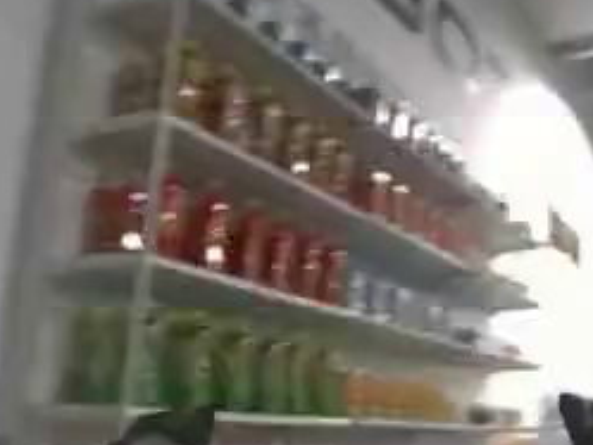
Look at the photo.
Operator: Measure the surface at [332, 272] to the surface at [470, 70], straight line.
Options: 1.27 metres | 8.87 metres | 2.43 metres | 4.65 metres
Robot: 2.43 metres
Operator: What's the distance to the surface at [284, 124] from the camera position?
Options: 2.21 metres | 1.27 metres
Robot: 2.21 metres
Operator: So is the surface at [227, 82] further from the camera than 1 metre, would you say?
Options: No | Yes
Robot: Yes
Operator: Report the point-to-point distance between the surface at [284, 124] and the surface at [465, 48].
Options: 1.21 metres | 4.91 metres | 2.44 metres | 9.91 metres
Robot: 2.44 metres
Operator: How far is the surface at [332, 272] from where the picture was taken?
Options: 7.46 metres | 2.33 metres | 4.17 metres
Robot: 2.33 metres
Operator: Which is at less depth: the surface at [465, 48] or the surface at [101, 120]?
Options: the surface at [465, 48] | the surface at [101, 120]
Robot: the surface at [101, 120]
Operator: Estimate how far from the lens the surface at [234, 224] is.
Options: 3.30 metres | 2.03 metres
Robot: 2.03 metres
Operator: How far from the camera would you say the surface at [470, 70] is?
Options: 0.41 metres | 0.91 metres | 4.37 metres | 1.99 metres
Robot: 4.37 metres
